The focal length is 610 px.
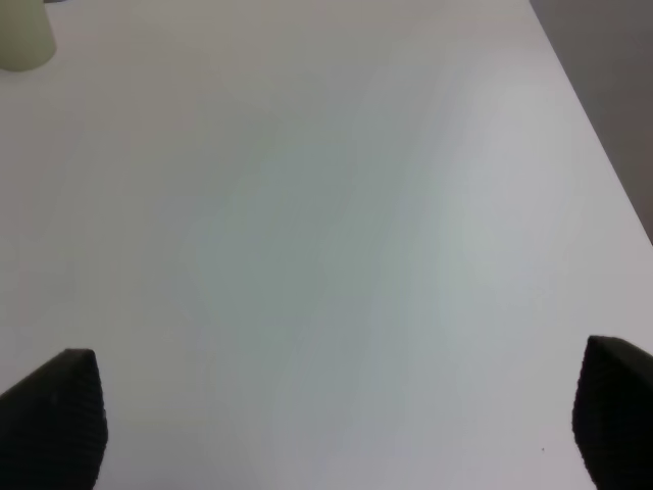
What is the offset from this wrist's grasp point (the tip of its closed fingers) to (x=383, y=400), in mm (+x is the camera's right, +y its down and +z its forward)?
(28, 54, 226)

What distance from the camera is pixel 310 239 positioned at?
417 mm

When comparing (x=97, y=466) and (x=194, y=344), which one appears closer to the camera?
(x=97, y=466)

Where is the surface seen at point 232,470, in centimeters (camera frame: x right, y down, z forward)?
(-4.8, 11.4, 32.0)

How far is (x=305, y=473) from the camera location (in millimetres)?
320

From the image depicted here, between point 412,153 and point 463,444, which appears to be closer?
point 463,444

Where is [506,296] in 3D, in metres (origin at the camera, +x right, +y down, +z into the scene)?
(0.116, 0.030, 0.392)

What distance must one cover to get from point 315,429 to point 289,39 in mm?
368

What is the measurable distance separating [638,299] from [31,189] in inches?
16.40

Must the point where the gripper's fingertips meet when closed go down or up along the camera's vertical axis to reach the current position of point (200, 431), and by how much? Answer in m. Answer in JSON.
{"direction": "down", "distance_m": 0.067}

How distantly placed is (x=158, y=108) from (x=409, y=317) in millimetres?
270

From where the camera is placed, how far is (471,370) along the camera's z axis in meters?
0.360

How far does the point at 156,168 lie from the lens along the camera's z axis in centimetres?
45.6

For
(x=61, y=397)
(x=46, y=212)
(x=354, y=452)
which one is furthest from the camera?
(x=46, y=212)

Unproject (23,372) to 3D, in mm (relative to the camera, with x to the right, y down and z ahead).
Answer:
(-170, 70, 352)

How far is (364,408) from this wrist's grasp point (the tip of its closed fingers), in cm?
23.1

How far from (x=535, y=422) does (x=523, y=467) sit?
0.027 m

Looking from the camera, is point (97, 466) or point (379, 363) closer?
point (97, 466)

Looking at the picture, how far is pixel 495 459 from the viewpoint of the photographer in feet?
1.076

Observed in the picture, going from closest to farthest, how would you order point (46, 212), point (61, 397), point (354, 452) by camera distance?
1. point (61, 397)
2. point (354, 452)
3. point (46, 212)

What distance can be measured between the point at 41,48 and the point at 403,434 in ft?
1.399

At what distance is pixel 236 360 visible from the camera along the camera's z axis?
0.359m

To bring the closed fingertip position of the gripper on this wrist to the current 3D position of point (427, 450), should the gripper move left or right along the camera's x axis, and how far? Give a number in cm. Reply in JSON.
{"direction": "right", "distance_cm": 5.0}

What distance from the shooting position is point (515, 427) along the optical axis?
1.114 ft

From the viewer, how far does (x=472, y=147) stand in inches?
18.80

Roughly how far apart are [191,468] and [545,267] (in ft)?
0.827

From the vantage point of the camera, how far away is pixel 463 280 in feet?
1.309
